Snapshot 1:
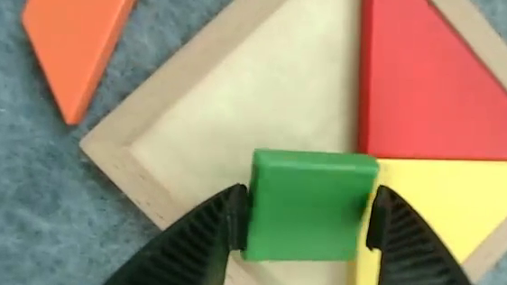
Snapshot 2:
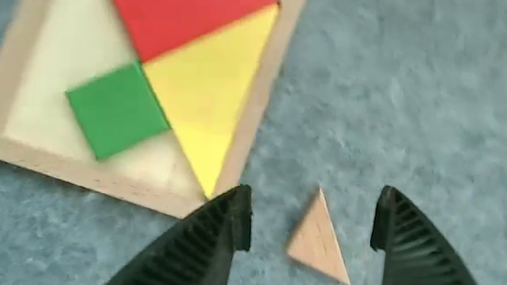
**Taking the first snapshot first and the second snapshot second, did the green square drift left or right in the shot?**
left

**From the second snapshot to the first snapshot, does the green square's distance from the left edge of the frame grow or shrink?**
grow

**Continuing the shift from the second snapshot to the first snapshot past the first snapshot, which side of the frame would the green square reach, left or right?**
right

